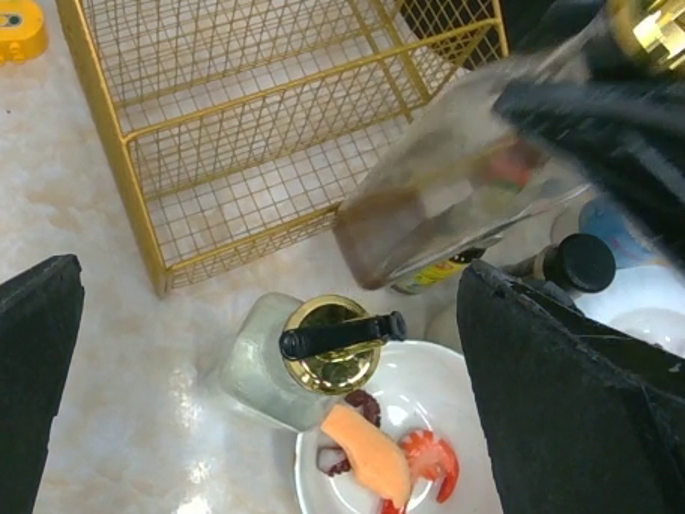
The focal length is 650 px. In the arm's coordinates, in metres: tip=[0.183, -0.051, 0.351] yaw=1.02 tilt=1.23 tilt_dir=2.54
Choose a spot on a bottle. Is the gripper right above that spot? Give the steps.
Bottle: at (302, 358)
Spot straight below the gripper: (193, 382)
Offset right in the picture ≈ 0.023 m
Offset up in the picture ≈ -0.011 m, after correcting for the viewing angle (in raw pixels, the point is above the landing spot)
Picture right, in the arm's axes = (cos(yaw), sin(yaw)) = (cos(1.02), sin(1.02)) = (0.523, 0.852)
Picture up, in the arm's axes = (-sin(yaw), cos(yaw)) = (-0.852, 0.523)
Move = offset right × picture right + offset up × picture up = 0.023 × (0.523, 0.852) + (-0.011) × (-0.852, 0.523) = (0.021, 0.014) m
Target = tip + move = (0.183, -0.051) + (0.021, 0.014) = (0.204, -0.037) m
Length of the move = √(0.021² + 0.014²) = 0.025 m
Lined up (within 0.02 m)? 0.025 ≥ 0.02, so no
